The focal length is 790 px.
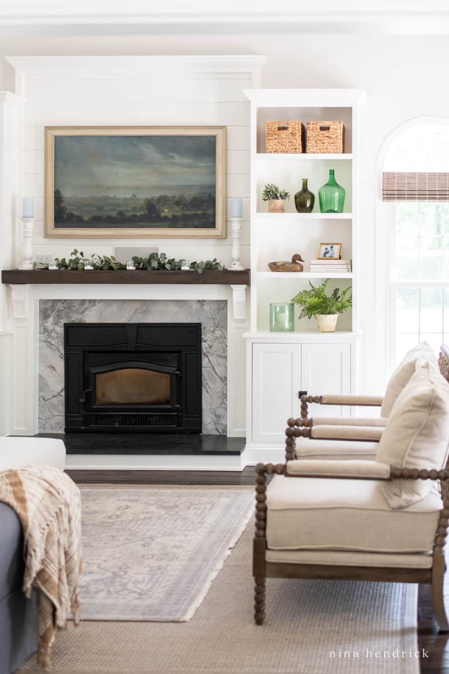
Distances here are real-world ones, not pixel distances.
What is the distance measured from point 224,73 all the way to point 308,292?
1.84 meters

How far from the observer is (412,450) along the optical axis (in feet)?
9.94

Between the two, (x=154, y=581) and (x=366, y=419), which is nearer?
(x=154, y=581)

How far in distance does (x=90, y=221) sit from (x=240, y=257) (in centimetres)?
125

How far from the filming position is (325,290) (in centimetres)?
627

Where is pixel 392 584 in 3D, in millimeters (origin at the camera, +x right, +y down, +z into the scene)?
(745, 1102, 3494)

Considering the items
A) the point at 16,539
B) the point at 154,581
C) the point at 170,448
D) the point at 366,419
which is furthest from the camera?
the point at 170,448

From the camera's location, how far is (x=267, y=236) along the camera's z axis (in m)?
6.39

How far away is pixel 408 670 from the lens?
2.72m

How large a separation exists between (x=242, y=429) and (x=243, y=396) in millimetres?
266

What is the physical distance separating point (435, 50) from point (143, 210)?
2608mm

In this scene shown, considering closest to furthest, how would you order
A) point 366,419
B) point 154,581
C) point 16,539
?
point 16,539
point 154,581
point 366,419

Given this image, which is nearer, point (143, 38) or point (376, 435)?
point (376, 435)

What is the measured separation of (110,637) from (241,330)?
3.55 m

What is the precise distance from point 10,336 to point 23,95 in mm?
1933

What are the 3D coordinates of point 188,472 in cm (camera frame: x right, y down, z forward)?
(-26, 98, 569)

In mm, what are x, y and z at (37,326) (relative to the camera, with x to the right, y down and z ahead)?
(-1521, -85, 6402)

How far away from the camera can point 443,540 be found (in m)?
3.00

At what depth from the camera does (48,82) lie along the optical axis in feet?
20.6

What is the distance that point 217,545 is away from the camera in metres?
4.06

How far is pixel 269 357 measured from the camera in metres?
5.89

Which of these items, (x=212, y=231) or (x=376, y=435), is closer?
(x=376, y=435)

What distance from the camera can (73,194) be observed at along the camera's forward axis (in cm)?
634
